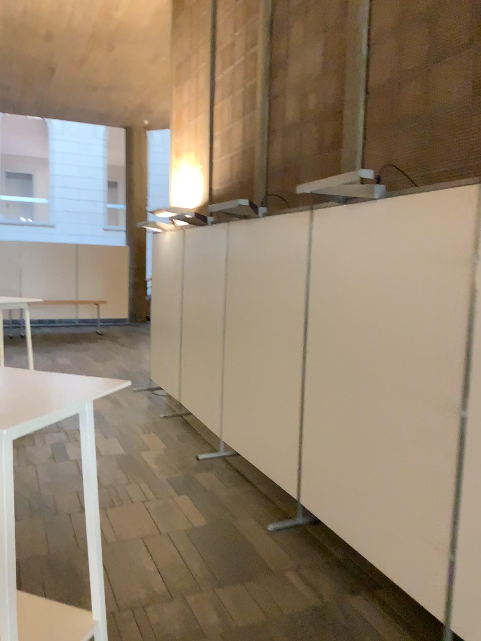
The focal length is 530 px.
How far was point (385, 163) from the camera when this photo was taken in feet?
9.48

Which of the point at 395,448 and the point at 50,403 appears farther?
the point at 395,448

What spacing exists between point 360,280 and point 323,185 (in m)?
0.55

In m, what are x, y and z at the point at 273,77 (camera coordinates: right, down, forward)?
(0.26, -1.80, 4.05)

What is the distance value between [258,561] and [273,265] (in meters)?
1.81

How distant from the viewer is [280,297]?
137 inches

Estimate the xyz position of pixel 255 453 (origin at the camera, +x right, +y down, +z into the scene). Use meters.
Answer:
(0.12, 1.02, 3.88)

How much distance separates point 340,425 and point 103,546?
149cm

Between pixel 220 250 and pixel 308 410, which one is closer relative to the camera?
pixel 308 410

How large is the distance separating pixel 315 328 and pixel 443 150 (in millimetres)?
1161

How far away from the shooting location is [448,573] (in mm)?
2160

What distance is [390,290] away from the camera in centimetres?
249

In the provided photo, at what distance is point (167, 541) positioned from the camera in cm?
305

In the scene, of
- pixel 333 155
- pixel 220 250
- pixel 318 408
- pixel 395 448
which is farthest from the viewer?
pixel 220 250

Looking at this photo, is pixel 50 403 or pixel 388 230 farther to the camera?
pixel 388 230

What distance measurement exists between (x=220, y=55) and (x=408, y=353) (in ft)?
12.4

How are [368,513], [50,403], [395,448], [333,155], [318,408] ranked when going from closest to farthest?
[50,403]
[395,448]
[368,513]
[318,408]
[333,155]

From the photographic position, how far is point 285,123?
3883 mm

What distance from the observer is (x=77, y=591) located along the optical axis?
8.28ft

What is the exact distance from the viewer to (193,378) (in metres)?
4.93

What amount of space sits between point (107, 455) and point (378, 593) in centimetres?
242

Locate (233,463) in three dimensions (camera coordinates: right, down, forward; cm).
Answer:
(-5, 121, 428)

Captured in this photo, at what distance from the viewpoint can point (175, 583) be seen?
2.64 metres
